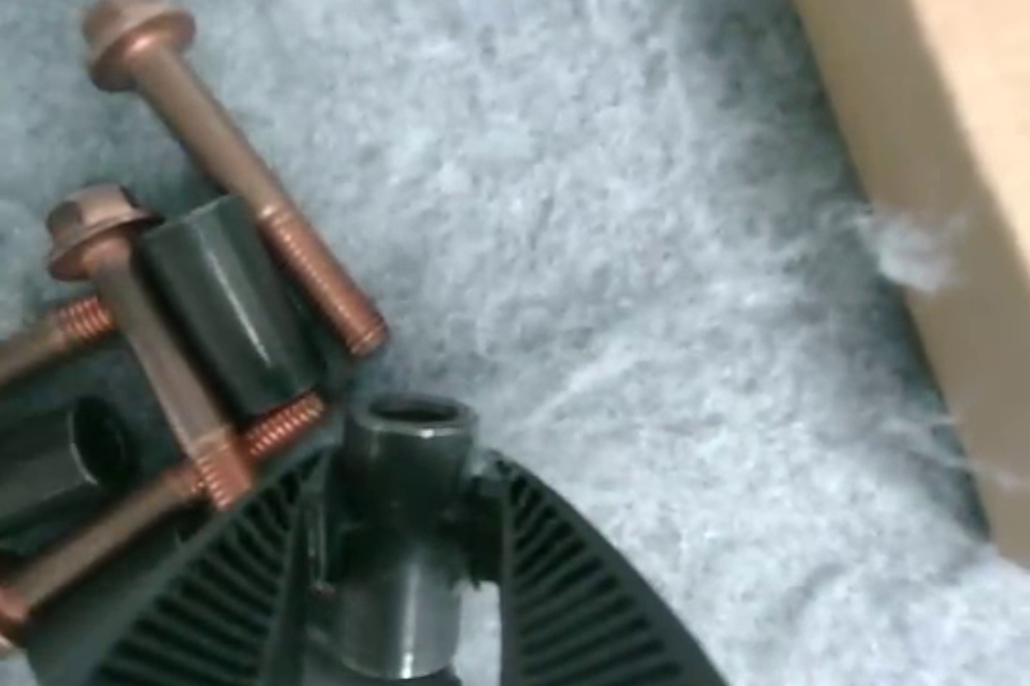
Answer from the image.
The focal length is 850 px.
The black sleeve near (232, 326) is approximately 1.6 cm in width.
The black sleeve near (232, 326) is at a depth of 13.4 cm.
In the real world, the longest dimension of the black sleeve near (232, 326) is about 3.3 cm.
